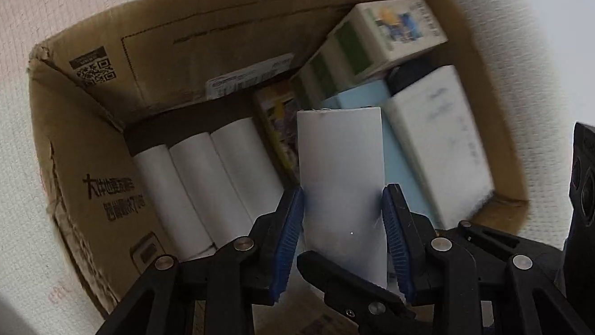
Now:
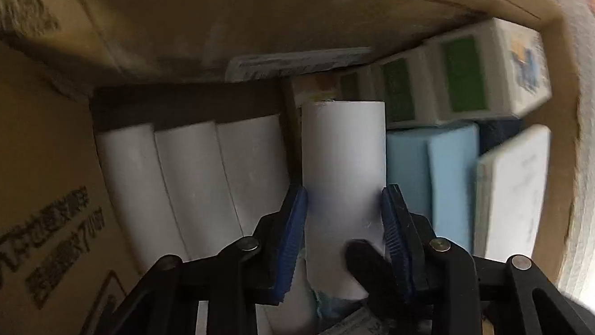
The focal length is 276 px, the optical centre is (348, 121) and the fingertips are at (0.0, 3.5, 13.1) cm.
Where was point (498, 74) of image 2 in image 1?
[370, 38]
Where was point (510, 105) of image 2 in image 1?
[384, 55]
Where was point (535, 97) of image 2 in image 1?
[421, 45]
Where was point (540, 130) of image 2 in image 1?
[442, 69]
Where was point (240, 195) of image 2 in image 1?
[238, 183]
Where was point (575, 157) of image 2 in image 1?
[490, 82]
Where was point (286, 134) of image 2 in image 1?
[261, 130]
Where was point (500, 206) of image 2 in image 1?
[419, 136]
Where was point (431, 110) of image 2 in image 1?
[345, 80]
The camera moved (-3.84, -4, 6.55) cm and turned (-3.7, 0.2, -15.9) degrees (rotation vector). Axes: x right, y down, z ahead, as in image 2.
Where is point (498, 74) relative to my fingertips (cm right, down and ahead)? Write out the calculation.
In image 1: (370, 38)
Lens distortion: too large to triangulate
Depth ≈ 11.1 cm
Right of the camera ≈ 6.9 cm
Down from the camera ≈ -2.2 cm
From the fingertips = (right, down, depth) - fingertips = (6.9, -2.2, 11.1) - (0.0, 3.5, 13.1) = (6.9, -5.7, -2.0) cm
Between the fingers? no
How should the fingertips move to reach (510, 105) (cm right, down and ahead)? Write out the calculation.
In image 1: (384, 55)
Lens distortion: too large to triangulate
Depth ≈ 11.3 cm
Right of the camera ≈ 7.6 cm
Down from the camera ≈ -0.8 cm
From the fingertips = (right, down, depth) - fingertips = (7.6, -0.8, 11.3) - (0.0, 3.5, 13.1) = (7.6, -4.3, -1.8) cm
Between the fingers? no
